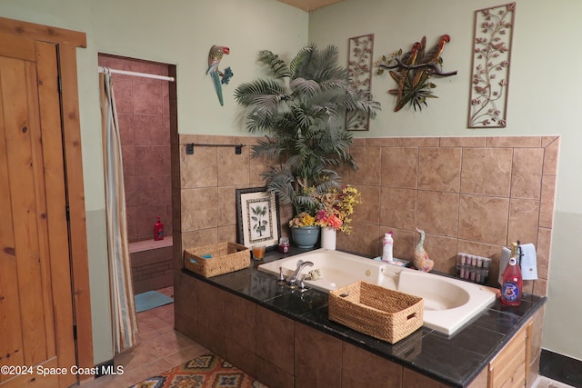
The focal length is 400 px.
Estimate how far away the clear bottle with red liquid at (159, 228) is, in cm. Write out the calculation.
Edges: (158, 217), (159, 240)
True size ≈ 25.3 cm
Apparent size = √((159 - 158)² + (240 - 217)²) = 23 px
Depth = focal length × true size / apparent size = 400 × 25.3 / 23 = 440.0 cm
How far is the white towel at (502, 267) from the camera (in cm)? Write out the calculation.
Edges: (507, 247), (499, 283)
True size ≈ 22.8 cm
Apparent size = √((507 - 499)² + (283 - 247)²) = 37 px
Depth = focal length × true size / apparent size = 400 × 22.8 / 37 = 246.5 cm
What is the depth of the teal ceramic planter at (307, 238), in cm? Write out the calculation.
Edges: (291, 237), (319, 237)
True size ≈ 23.4 cm
Apparent size = 319 - 291 = 28 px
Depth = focal length × true size / apparent size = 400 × 23.4 / 28 = 334.3 cm
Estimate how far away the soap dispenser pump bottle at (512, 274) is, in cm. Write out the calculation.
Edges: (514, 242), (510, 305)
True size ≈ 35.5 cm
Apparent size = √((514 - 510)² + (305 - 242)²) = 63 px
Depth = focal length × true size / apparent size = 400 × 35.5 / 63 = 225.4 cm
